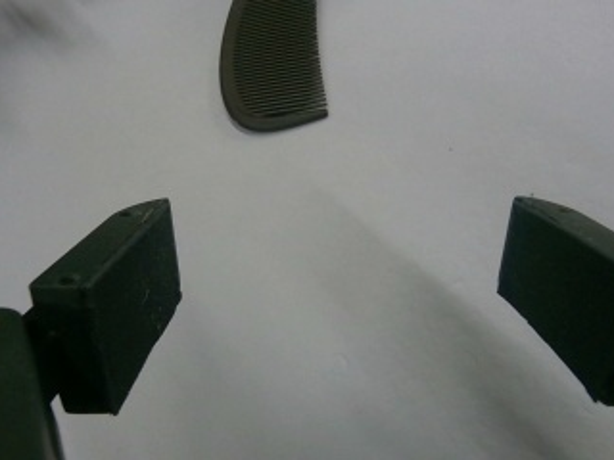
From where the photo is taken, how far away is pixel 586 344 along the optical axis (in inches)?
2.96

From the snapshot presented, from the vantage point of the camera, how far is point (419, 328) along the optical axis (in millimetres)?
132

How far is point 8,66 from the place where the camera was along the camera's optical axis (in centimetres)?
28.6

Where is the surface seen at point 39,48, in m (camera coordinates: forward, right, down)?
(0.285, -0.184, -0.124)

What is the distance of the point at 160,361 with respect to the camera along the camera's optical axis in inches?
5.99

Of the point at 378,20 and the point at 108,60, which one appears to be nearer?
the point at 378,20

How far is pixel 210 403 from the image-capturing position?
14.0 cm

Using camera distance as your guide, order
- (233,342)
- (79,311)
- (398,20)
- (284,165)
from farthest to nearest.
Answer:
(398,20), (284,165), (233,342), (79,311)

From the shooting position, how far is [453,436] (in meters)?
0.12

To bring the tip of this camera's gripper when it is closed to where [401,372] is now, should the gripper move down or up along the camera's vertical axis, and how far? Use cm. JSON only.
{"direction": "down", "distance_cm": 3.7}

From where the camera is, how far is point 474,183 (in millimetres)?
150

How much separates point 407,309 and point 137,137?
160 mm

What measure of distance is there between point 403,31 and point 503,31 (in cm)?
4.4

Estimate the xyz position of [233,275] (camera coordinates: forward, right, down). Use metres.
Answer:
(0.160, -0.028, 0.017)

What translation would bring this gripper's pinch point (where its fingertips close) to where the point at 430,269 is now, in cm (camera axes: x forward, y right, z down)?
(2.8, 3.2, 0.7)

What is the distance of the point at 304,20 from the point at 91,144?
12.9 cm

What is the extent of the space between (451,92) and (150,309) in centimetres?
14.5

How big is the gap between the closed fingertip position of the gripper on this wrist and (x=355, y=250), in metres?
0.04

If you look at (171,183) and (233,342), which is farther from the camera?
(171,183)

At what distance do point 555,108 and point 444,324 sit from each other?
0.09 meters

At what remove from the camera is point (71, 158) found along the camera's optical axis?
0.22 m

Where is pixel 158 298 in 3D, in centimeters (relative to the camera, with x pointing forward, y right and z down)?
(9.0, -3.2, 1.5)

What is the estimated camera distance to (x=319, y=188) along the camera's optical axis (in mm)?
167

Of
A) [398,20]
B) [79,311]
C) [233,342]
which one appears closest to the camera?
[79,311]

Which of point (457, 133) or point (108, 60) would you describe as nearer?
point (457, 133)

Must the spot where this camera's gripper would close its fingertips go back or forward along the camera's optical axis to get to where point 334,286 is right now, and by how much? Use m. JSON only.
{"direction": "forward", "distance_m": 0.035}

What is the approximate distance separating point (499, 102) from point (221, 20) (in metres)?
0.16
